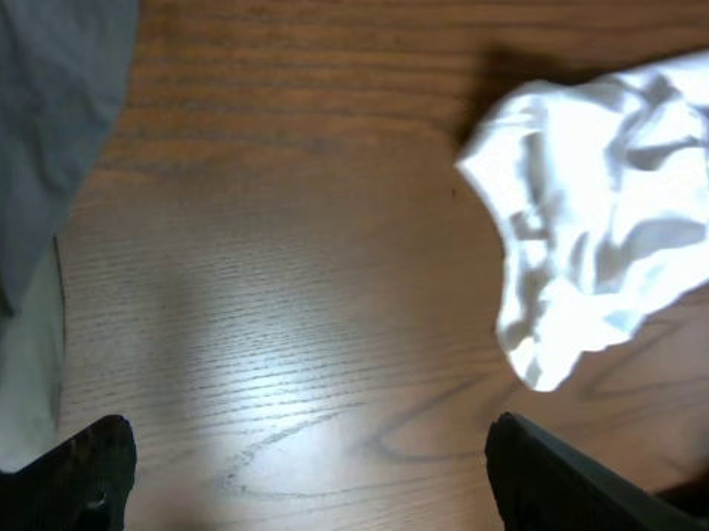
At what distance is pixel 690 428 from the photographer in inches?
19.03

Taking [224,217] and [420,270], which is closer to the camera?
[224,217]

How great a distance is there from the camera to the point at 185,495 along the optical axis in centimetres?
32.6

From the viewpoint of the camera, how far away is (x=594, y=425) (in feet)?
1.44

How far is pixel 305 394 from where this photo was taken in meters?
0.33

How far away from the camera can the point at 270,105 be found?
0.877ft

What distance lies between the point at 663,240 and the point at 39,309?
397 mm

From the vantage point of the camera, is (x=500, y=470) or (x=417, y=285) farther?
(x=417, y=285)

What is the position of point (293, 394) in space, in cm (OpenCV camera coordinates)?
(-4.2, 8.8, 32.9)

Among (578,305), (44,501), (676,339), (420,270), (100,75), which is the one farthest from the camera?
(676,339)

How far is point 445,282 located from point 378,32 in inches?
6.52

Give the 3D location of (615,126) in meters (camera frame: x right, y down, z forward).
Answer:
(0.171, -0.092, 0.334)

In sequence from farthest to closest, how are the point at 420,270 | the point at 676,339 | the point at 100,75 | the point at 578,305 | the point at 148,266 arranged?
1. the point at 676,339
2. the point at 578,305
3. the point at 420,270
4. the point at 148,266
5. the point at 100,75

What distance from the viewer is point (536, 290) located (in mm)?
367

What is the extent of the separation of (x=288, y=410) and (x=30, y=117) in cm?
23.3

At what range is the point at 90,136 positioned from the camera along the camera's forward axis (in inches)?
9.13

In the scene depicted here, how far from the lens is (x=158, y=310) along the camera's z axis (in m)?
0.28

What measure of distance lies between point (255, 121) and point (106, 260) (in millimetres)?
115

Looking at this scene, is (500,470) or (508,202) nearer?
(500,470)

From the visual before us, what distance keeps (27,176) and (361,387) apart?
0.795ft

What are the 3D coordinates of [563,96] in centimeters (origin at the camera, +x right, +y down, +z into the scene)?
(12.9, -10.6, 31.3)

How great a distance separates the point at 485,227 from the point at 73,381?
281 mm

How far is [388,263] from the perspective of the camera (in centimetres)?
32.2
